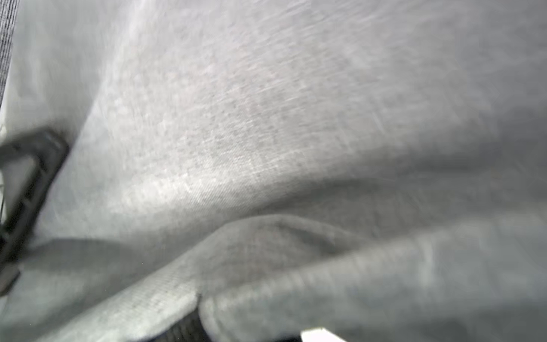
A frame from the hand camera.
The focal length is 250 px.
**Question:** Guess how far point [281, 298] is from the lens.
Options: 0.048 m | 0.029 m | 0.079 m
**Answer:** 0.079 m

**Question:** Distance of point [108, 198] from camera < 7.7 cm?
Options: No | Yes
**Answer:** No

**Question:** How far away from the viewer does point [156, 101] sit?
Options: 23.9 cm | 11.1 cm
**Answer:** 11.1 cm

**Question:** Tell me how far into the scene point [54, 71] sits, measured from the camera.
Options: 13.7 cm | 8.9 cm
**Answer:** 13.7 cm

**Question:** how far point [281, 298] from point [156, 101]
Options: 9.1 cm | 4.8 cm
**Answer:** 9.1 cm

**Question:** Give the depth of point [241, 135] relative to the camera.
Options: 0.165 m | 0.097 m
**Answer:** 0.097 m

